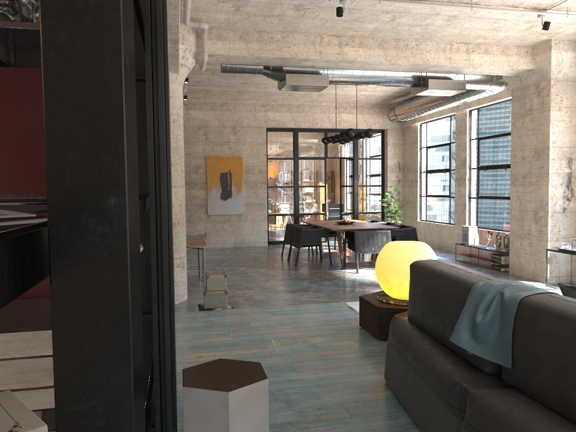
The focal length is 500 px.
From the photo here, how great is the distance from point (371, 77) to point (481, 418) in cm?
701

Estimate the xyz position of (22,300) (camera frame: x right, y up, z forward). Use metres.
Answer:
(-0.83, -0.26, 1.55)

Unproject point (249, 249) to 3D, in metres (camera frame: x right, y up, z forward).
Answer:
(-0.96, -0.84, 12.45)

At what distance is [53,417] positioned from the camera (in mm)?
1179

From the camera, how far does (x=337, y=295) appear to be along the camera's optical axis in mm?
7057

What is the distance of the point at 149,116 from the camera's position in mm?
1172

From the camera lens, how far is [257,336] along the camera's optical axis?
3.59 metres

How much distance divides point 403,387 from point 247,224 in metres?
10.8

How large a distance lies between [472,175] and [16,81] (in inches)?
414

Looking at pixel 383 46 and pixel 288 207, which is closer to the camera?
pixel 383 46

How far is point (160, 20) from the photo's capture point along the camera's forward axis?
117 cm

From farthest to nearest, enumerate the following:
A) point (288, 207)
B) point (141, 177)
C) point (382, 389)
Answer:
point (288, 207) → point (382, 389) → point (141, 177)

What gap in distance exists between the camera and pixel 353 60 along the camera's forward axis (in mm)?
7097

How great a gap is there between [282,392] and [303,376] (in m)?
0.25

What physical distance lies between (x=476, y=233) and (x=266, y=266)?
4184 mm

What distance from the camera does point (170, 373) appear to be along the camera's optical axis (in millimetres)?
1213

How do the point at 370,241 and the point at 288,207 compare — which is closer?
the point at 370,241

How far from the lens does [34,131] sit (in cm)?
132

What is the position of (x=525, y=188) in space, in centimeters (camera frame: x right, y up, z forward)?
(388, 45, 817)

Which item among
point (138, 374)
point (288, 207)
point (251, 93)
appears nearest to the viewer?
point (138, 374)

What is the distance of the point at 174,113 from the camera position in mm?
6523

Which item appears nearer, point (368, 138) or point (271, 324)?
point (271, 324)

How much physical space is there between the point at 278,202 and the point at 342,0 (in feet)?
26.9
